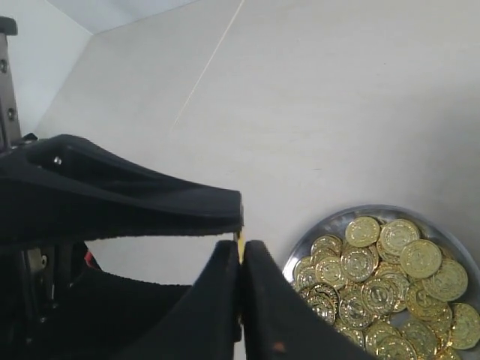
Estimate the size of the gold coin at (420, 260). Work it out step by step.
True size ≈ 3.2 cm
Edge pixels: (420, 240), (420, 278)
Apparent size = 278 - 240 = 38 px
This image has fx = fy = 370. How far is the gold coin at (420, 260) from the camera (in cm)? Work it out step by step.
Depth = focal length × true size / apparent size = 370 × 3.2 / 38 = 31.2 cm
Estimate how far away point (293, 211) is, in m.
0.459
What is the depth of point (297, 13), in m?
0.649
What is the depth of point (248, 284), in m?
0.095
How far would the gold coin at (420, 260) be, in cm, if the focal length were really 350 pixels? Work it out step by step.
Depth = focal length × true size / apparent size = 350 × 3.2 / 38 = 29.5 cm
